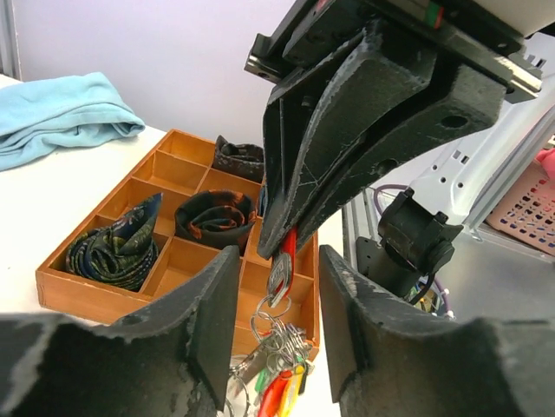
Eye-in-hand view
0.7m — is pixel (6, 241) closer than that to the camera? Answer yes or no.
Yes.
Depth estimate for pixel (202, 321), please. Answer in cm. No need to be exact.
Looks like 8cm.
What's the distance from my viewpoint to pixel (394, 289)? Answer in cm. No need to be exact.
The camera is 44cm from pixel (394, 289).
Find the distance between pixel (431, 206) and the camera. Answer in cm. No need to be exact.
It's about 38cm away.
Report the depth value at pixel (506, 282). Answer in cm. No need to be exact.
Estimated at 60cm.
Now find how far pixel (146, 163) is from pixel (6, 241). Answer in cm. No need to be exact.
It comes to 19cm.
